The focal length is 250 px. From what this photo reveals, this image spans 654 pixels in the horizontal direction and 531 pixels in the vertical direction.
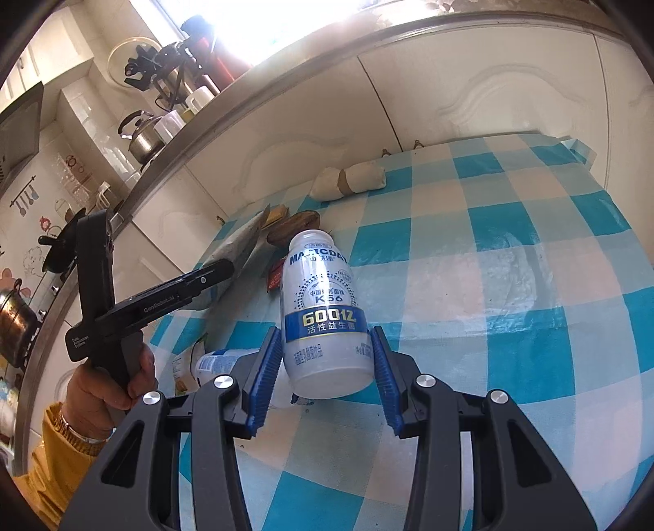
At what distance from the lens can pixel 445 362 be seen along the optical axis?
127 millimetres

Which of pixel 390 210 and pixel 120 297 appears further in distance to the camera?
pixel 120 297

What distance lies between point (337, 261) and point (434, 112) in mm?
300

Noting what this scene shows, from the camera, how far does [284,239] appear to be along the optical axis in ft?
0.90

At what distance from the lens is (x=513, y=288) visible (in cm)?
13.2

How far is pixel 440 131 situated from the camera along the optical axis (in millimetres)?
299

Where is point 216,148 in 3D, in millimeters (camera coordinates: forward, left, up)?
(401, 212, 231)

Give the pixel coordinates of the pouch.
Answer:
[237, 249]

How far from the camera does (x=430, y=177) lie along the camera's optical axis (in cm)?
26.0

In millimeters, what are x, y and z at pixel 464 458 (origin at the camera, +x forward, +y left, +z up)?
(85, -67, -93)

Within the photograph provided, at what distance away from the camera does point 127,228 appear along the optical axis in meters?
0.64

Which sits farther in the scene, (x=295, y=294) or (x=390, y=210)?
(x=390, y=210)

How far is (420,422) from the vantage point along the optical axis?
0.200 feet

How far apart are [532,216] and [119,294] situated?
95.8 cm

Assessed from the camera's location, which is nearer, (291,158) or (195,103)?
(291,158)

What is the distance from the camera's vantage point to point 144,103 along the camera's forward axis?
2.492 feet

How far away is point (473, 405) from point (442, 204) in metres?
0.20

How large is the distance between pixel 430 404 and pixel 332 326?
0.05 m

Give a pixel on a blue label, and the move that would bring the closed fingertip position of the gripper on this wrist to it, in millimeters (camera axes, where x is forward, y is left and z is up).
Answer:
(322, 310), offset (-25, 4, 20)
